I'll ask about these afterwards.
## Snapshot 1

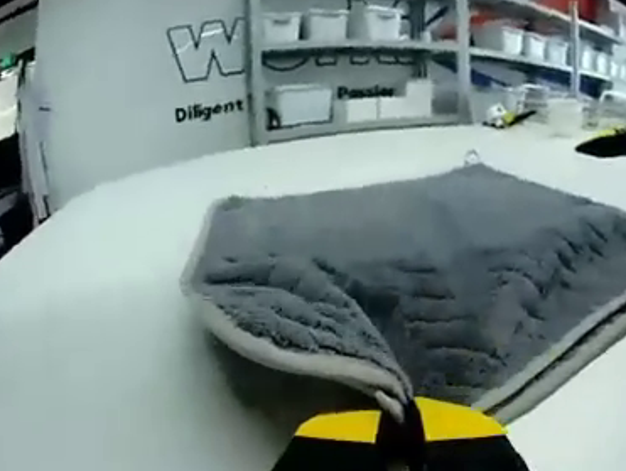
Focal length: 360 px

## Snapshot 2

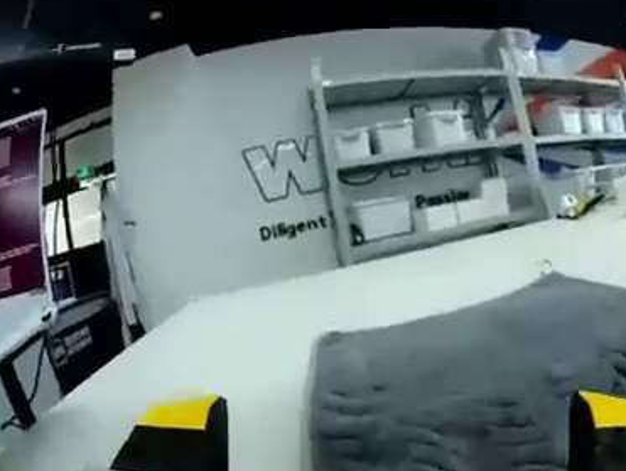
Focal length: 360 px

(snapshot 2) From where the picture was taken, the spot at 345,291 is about 0.78 m away.
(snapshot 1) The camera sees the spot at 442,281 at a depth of 0.19 m.
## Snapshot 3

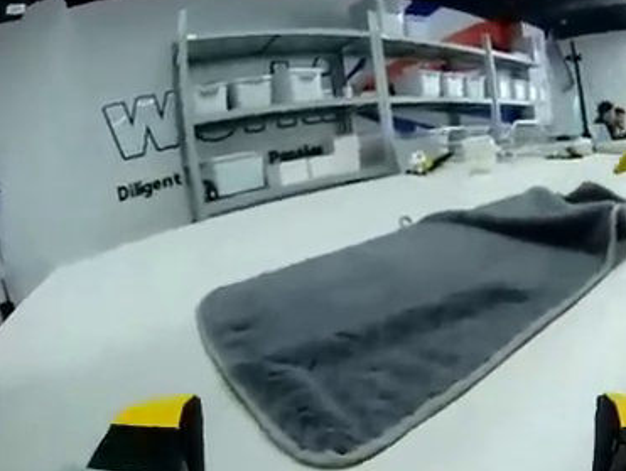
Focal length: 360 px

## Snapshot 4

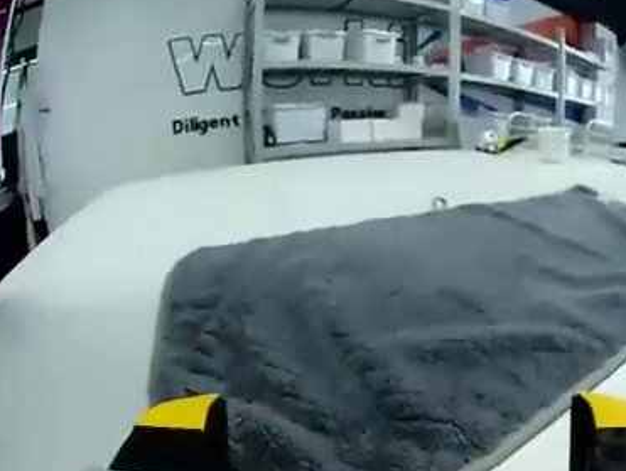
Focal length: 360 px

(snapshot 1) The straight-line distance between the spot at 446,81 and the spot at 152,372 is 3.35 m.
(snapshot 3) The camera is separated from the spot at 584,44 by 4.31 m.
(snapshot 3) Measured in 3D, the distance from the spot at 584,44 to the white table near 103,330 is 7.20 m.
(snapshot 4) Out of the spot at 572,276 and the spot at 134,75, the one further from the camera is the spot at 134,75.
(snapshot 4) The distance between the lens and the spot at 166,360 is 0.20 m.
